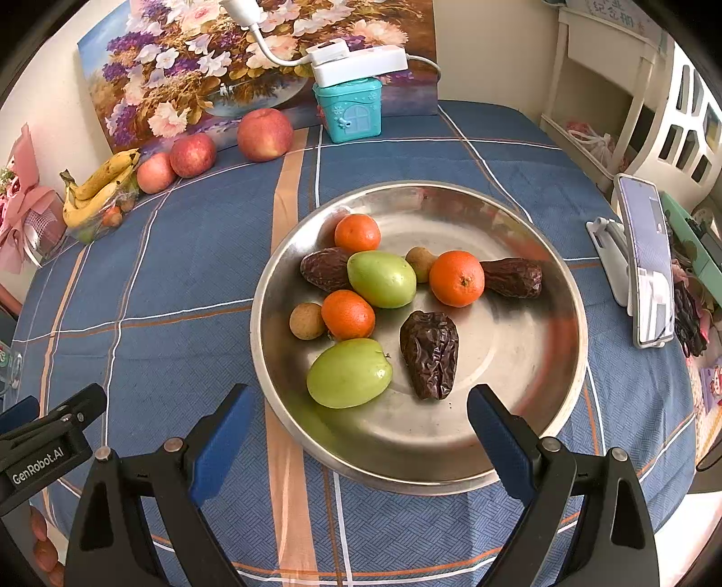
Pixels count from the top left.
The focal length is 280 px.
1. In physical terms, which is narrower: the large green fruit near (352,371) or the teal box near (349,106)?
large green fruit
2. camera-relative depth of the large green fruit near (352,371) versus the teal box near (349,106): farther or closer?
closer
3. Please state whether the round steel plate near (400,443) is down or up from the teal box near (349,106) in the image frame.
down
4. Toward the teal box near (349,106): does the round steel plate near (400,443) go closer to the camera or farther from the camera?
farther
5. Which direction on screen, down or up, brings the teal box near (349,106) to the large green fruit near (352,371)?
down
